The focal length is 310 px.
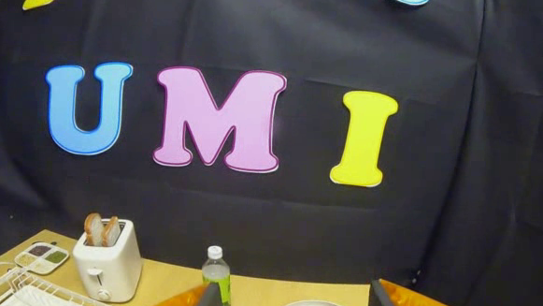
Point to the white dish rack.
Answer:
(25, 303)

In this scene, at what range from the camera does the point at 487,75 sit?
0.779 m

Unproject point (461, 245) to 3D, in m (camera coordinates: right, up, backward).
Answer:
(0.616, -0.346, -0.821)

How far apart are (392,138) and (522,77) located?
47.4 cm

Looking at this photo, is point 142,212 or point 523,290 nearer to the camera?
point 523,290

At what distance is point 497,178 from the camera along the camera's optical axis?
2.401ft

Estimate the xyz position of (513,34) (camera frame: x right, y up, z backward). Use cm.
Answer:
(73.5, 44.2, -65.9)

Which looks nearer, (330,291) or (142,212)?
(330,291)

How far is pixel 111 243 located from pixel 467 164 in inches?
40.96

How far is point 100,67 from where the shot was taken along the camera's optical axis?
80.9 cm

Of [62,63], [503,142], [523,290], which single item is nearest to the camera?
[523,290]

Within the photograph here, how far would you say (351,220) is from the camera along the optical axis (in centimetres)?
90.1

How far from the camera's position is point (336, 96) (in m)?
0.831

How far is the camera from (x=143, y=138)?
85.5 centimetres

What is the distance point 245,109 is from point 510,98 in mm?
791

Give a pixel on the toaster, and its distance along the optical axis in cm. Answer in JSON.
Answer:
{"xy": [109, 264], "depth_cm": 57.9}

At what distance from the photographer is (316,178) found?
0.876 meters

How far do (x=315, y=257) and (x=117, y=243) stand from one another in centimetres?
60.3

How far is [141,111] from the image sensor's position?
2.757 ft
